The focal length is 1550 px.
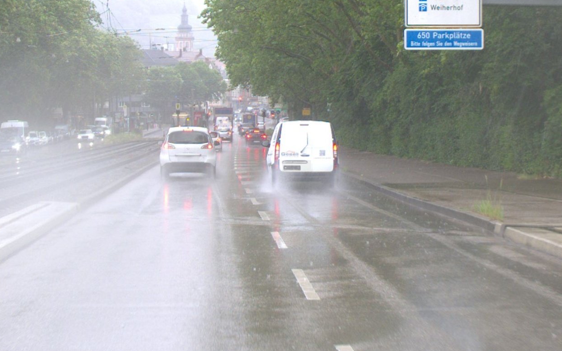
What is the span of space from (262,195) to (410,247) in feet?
12.8

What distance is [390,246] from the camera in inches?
1530

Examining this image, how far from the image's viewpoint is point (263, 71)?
3881cm

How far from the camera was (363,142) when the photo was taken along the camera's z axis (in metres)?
38.9

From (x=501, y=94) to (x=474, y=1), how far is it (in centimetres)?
995

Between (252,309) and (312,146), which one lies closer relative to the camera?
(252,309)

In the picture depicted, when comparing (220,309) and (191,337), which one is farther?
(220,309)

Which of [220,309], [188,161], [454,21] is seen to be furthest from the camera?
[188,161]

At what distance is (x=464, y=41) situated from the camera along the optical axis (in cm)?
3847

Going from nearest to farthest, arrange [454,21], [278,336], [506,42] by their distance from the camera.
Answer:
[278,336] < [454,21] < [506,42]

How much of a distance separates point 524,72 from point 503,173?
10.3 feet

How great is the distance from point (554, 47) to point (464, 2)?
3934 millimetres

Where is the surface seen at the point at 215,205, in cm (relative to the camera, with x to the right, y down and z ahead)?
(-203, 93, 4844)

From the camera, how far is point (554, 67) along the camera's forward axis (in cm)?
4120

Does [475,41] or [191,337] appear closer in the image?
[191,337]

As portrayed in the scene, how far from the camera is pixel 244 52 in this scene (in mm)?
38759

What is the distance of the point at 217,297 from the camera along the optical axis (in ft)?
46.2

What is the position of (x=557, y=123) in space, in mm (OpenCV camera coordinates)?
(7405, -1388, 41798)

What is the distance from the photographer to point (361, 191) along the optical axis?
38885mm

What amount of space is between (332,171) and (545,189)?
5363 mm

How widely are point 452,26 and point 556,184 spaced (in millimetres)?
4608

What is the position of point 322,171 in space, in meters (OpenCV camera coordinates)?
(1.06, -0.11, 39.63)

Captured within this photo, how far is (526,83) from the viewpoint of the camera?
135 ft
